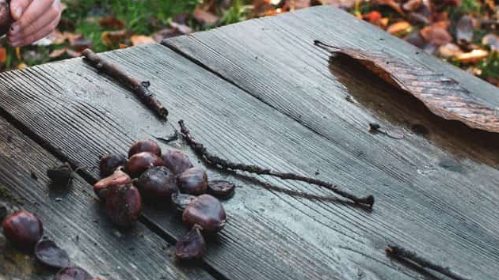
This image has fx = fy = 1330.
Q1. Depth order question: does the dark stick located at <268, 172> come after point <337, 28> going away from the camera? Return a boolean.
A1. False

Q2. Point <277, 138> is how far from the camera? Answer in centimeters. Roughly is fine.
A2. 123 centimeters.

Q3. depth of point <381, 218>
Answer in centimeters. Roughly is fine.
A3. 113 centimeters.

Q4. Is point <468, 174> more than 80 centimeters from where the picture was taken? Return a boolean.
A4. True

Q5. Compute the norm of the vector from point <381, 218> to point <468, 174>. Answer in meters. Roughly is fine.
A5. 0.14 meters.

